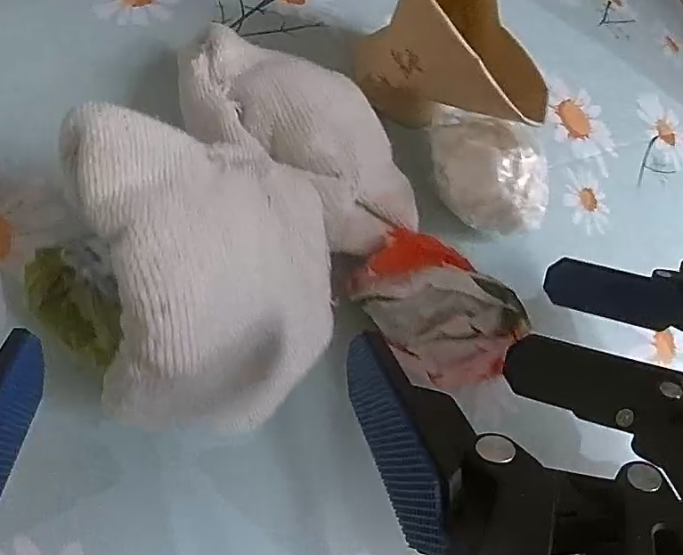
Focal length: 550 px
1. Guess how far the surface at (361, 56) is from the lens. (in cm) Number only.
22.0
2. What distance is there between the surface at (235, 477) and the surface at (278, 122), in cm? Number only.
11.6
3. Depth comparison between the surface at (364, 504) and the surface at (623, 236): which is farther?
surface at (623, 236)
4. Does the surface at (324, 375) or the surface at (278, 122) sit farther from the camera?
surface at (324, 375)
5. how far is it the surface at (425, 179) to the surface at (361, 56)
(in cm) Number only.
5.9
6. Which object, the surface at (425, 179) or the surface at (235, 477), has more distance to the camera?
surface at (425, 179)
